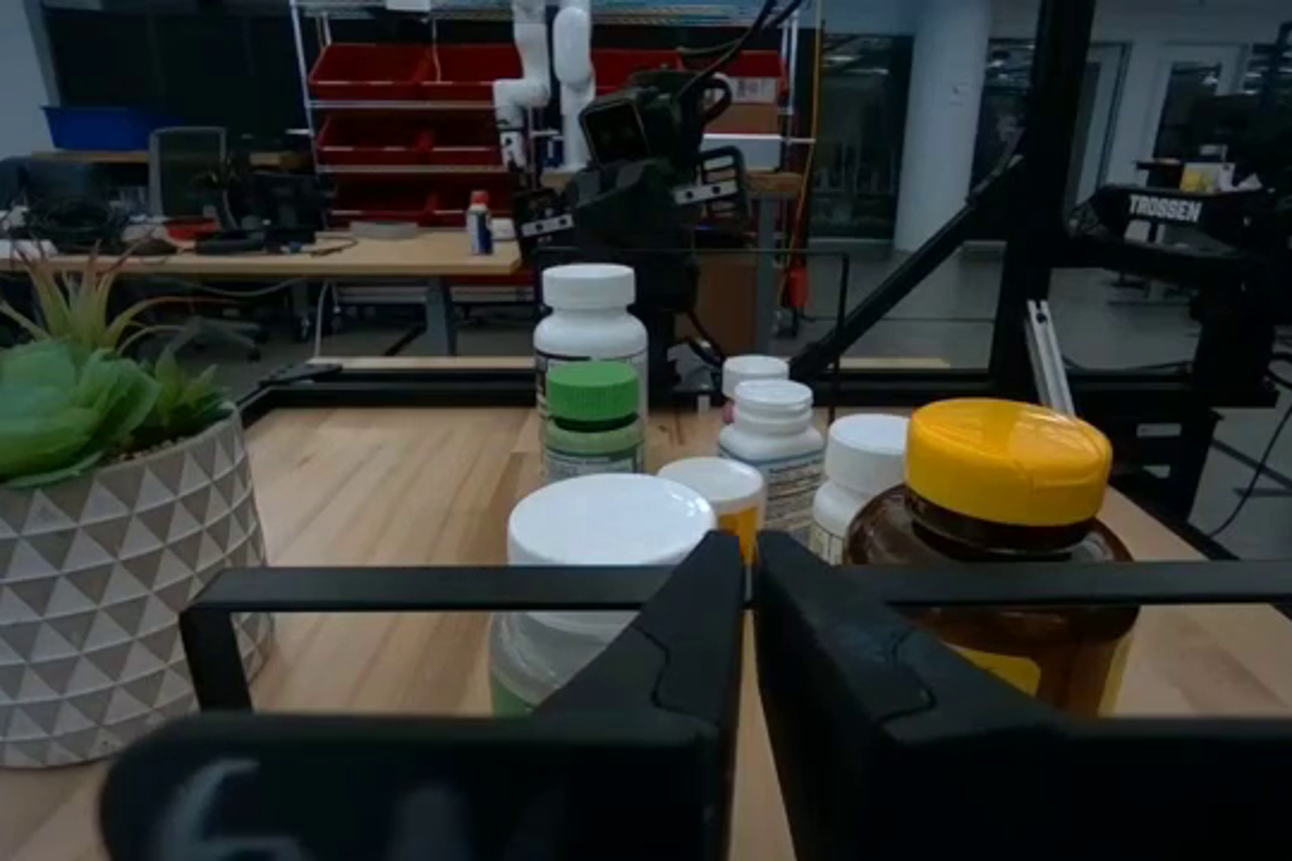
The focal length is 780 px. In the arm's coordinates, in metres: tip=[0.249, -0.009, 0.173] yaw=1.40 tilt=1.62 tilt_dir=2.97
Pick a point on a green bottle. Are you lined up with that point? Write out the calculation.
Green bottle: pixel (594, 431)
Where the gripper would land, going straight down: below the picture
Error right in the picture ≈ -0.051 m
Error up in the picture ≈ 0.241 m
Picture right, in the arm's axes = (cos(yaw), sin(yaw)) = (cos(1.40), sin(1.40)) = (0.170, 0.985)
Picture up, in the arm's axes = (-sin(yaw), cos(yaw)) = (-0.985, 0.170)
Move = error right × picture right + error up × picture up = -0.051 × (0.170, 0.985) + 0.241 × (-0.985, 0.170) = (-0.246, -0.009) m
New position = tip + move = (0.249, -0.009) + (-0.246, -0.009) = (0.003, -0.018) m
Length of the move = √((-0.246)² + (-0.009)²) = 0.246 m
Lined up (within 0.02 m)? 0.246 ≥ 0.02, so no
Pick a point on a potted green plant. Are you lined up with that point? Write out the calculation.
Potted green plant: pixel (84, 474)
Where the gripper would land, going straight down: below the picture
Error right in the picture ≈ -0.235 m
Error up in the picture ≈ 0.172 m
Picture right, in the arm's axes = (cos(yaw), sin(yaw)) = (cos(1.40), sin(1.40)) = (0.170, 0.985)
Picture up, in the arm's axes = (-sin(yaw), cos(yaw)) = (-0.985, 0.170)
Move = error right × picture right + error up × picture up = -0.235 × (0.170, 0.985) + 0.172 × (-0.985, 0.170) = (-0.209, -0.202) m
New position = tip + move = (0.249, -0.009) + (-0.209, -0.202) = (0.040, -0.211) m
Length of the move = √((-0.209)² + (-0.202)²) = 0.291 m
Lined up (within 0.02 m)? 0.291 ≥ 0.02, so no
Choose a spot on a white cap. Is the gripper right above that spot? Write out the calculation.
White cap: pixel (582, 285)
Where the gripper would land, going straight down: below the picture
Error right in the picture ≈ -0.067 m
Error up in the picture ≈ 0.328 m
Picture right, in the arm's axes = (cos(yaw), sin(yaw)) = (cos(1.40), sin(1.40)) = (0.170, 0.985)
Picture up, in the arm's axes = (-sin(yaw), cos(yaw)) = (-0.985, 0.170)
Move = error right × picture right + error up × picture up = -0.067 × (0.170, 0.985) + 0.328 × (-0.985, 0.170) = (-0.334, -0.010) m
New position = tip + move = (0.249, -0.009) + (-0.334, -0.010) = (-0.085, -0.019) m
Length of the move = √((-0.334)² + (-0.010)²) = 0.334 m
Lined up (within 0.02 m)? 0.334 ≥ 0.02, so no
